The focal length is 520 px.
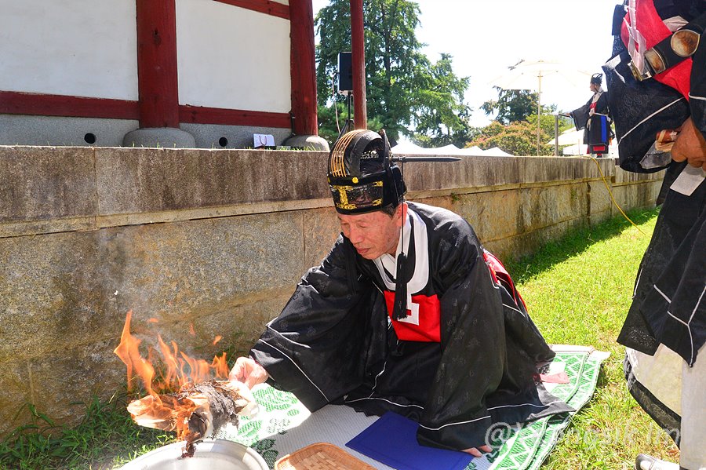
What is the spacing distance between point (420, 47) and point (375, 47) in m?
3.56

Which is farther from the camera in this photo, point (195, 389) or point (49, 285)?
point (49, 285)

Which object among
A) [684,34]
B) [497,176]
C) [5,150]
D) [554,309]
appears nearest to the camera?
[684,34]

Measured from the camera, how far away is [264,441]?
2.81 meters

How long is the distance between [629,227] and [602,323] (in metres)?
7.44

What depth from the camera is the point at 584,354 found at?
3793 millimetres

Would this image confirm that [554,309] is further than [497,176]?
No

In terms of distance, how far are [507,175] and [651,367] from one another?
202 inches

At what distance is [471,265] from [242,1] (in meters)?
6.83

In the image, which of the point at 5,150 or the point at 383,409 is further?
the point at 383,409

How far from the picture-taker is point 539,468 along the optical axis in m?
2.54

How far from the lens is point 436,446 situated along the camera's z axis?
8.63 ft

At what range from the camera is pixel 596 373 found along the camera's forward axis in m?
3.48

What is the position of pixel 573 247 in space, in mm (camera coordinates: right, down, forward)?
(3711, 212, 8703)

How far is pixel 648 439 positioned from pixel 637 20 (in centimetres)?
214

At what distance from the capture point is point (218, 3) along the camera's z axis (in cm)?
755

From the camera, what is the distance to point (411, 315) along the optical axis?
2926mm

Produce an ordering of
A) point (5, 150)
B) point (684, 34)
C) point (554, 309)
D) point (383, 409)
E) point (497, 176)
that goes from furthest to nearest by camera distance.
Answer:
point (497, 176) → point (554, 309) → point (383, 409) → point (5, 150) → point (684, 34)

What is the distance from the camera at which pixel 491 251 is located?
6.91 meters

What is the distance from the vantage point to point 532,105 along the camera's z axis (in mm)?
50844

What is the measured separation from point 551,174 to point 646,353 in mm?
6773

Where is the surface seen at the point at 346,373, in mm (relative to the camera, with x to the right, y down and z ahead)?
(-40, 837, 3129)

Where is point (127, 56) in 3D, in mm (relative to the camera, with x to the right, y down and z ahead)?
(-2868, -2275, 6562)
